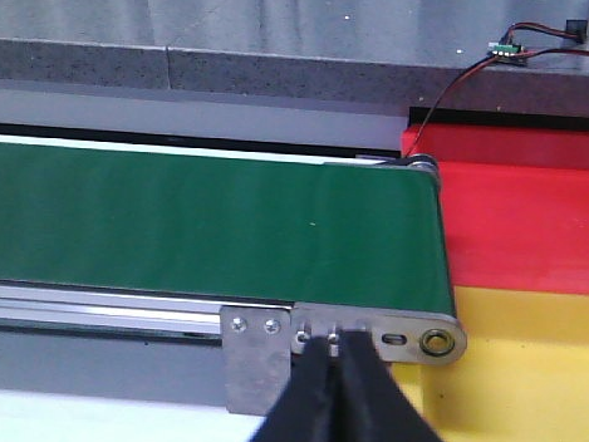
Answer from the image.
[request] How far does the hand need to go straight ahead to be even with the green conveyor belt located at [330, 234]? Reply in plain English.
[reply] Roughly 0.220 m ahead of the tips.
[request] How far must I translate sideways so my jaws align with the green conveyor belt located at [330, 234]? Reply in plain English.
[reply] Just about 0.005 m left.
